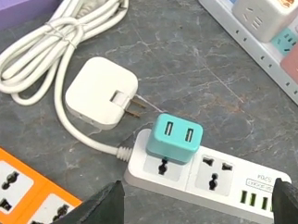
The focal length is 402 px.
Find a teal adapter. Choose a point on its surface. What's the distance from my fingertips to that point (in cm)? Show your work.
Where the fingertips would meet: at (199, 191), depth: about 14.9 cm
Teal adapter: at (174, 138), depth: about 33.1 cm
Ahead = object depth - fingertip depth = 33.1 - 14.9 = 18.2 cm
Right of the fingertips: about -2.3 cm
Down from the fingertips: about -2.2 cm
Straight-line distance = sqrt(ahead^2 + right^2 + down^2) = sqrt(18.2^2 + (-2.3)^2 + (-2.2)^2) = 18.5 cm
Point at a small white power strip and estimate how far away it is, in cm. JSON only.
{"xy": [208, 179], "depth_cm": 37.6}
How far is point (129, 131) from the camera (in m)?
0.40
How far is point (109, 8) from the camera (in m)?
0.41
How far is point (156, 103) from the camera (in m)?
0.42
